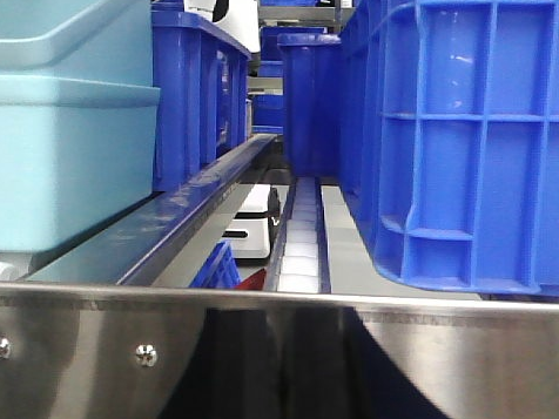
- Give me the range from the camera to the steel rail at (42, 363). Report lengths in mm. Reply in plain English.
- I'd estimate 232 mm.
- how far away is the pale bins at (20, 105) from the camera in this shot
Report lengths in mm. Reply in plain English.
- Roughly 315 mm from the viewpoint.
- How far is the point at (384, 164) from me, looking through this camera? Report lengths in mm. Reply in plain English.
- Somewhere near 314 mm.
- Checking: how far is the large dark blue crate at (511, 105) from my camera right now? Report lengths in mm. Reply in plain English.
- Roughly 274 mm.
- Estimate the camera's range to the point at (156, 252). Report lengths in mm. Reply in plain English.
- Around 313 mm.
